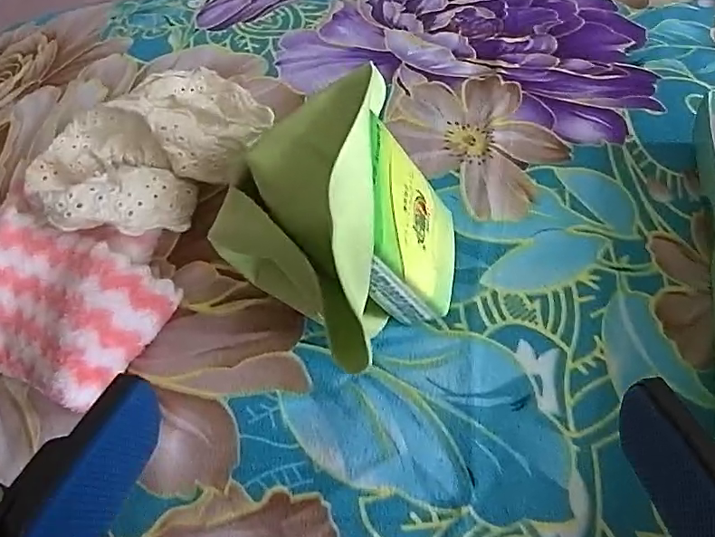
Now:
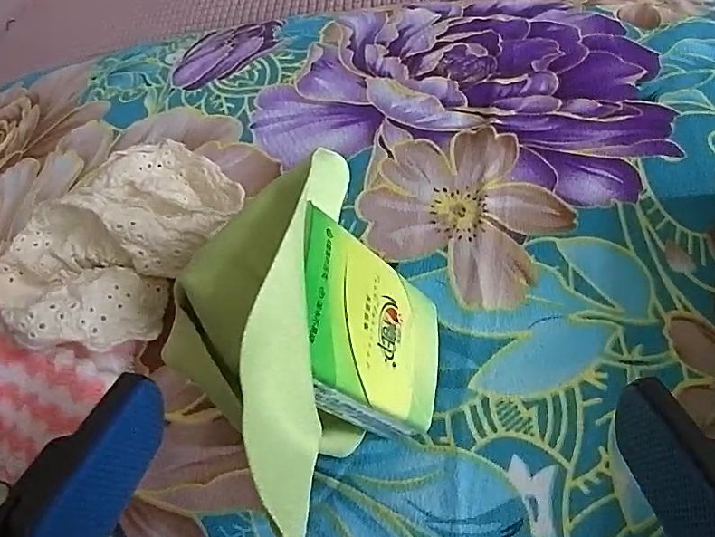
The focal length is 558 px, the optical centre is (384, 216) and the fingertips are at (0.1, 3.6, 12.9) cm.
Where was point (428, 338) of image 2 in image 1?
[447, 236]
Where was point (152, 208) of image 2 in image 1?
[194, 116]
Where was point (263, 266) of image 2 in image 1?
[330, 147]
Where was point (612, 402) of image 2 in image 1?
[604, 300]
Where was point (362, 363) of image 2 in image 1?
[402, 237]
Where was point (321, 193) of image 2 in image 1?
[373, 101]
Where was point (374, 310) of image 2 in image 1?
[410, 198]
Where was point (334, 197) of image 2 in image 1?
[377, 105]
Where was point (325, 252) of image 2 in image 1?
[375, 141]
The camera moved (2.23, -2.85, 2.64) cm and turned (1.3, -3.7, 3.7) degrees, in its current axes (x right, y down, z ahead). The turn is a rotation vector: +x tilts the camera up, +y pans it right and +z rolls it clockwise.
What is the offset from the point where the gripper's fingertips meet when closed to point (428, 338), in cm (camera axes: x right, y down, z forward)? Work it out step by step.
Same point in image 1: (447, 236)
Lens distortion: small
Corrected for the turn = (447, 236) rotated by (-1.3, 3.7, -3.7) degrees = (485, 244)
Parallax in y = 244 - 338 = -94 px
Pixels from centre = 244 - 216 = 28 px
Depth = (focal length * move down - pixels from centre * move ahead) / parallax = (558 * (-2.85) - 28 * 2.64) / (-94) = (-1590.3 - 73.92) / (-94) = -1664.22 / (-94) = 17.7 cm
Right of the camera = (x - centre x) * depth / focal length = (428 - 384) * 17.7 / 558 = 1.4 cm
Down from the camera = (y - centre y) * depth / focal length = (338 - 216) * 17.7 / 558 = 3.9 cm
From the fingertips = (right, down, depth) - fingertips = (1.4, 3.9, 17.7) - (0.1, 3.6, 12.9) = (1.3, 0.3, 4.8) cm
Between the fingers? no
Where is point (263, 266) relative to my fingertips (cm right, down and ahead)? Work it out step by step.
Same point in image 1: (330, 147)
Lens distortion: small
Corrected for the turn = (330, 147) rotated by (-1.3, 3.7, -3.7) degrees = (362, 163)
Parallax in y = 163 - 266 = -103 px
Pixels from centre = 163 - 216 = -53 px
Depth = (focal length * move down - pixels from centre * move ahead) / parallax = (558 * (-2.85) - (-53) * 2.64) / (-103) = (-1590.3 - (-139.92)) / (-103) = -1450.38 / (-103) = 14.1 cm
Right of the camera = (x - centre x) * depth / focal length = (263 - 384) * 14.1 / 558 = -3.1 cm
Down from the camera = (y - centre y) * depth / focal length = (266 - 216) * 14.1 / 558 = 1.3 cm
From the fingertips = (right, down, depth) - fingertips = (-3.1, 1.3, 14.1) - (0.1, 3.6, 12.9) = (-3.2, -2.3, 1.2) cm
Between the fingers? no
